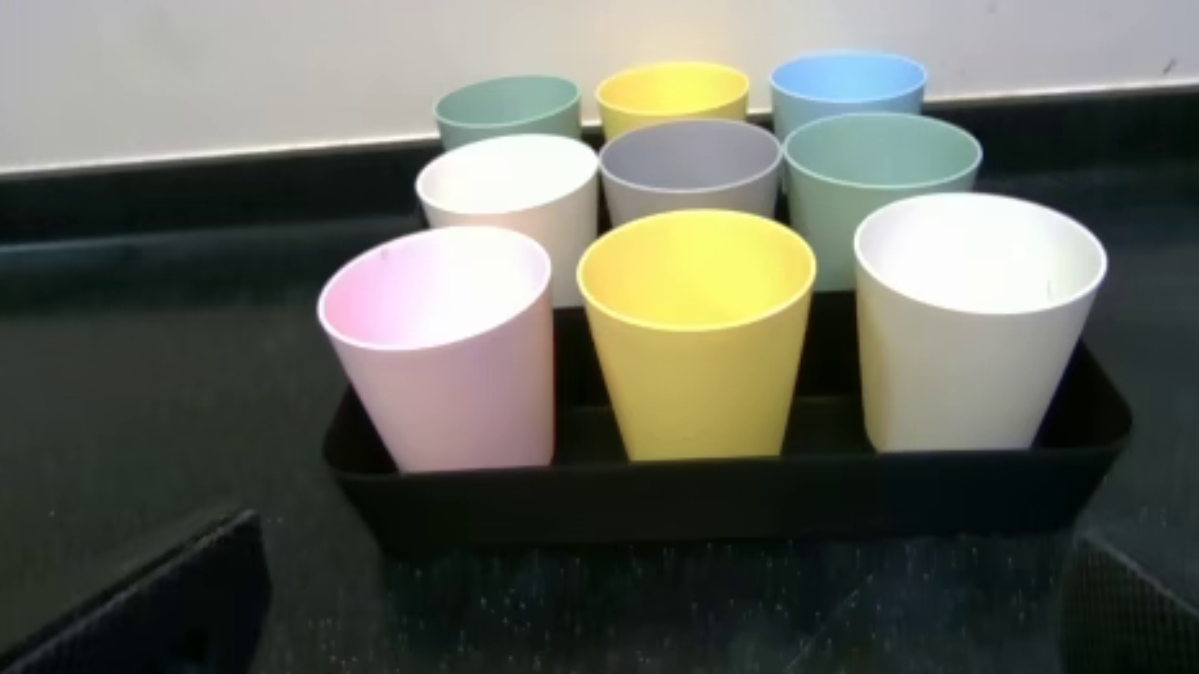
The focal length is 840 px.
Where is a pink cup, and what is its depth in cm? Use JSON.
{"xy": [443, 351], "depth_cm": 24.3}
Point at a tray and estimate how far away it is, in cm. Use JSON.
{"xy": [711, 500], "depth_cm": 27.3}
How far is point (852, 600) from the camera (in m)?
0.26
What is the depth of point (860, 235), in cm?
27.6
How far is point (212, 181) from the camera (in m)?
0.49
